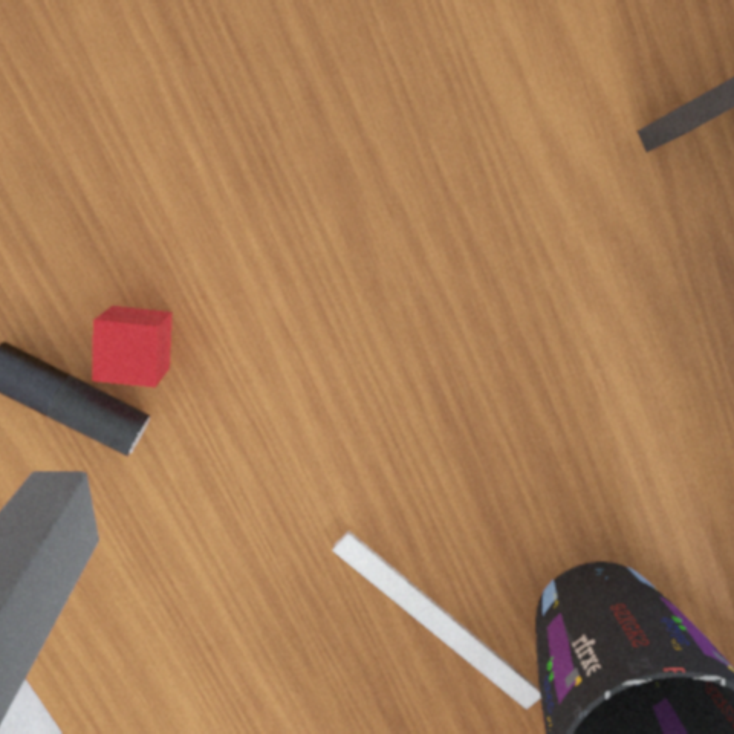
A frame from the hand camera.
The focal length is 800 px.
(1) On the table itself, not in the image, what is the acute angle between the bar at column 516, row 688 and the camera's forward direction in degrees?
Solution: 45 deg.
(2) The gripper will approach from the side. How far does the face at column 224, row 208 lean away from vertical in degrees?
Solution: 90 deg.
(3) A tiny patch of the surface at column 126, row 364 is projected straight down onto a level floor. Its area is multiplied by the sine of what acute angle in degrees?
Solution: 90 deg.
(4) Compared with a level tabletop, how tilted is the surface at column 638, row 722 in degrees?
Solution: 81 deg.
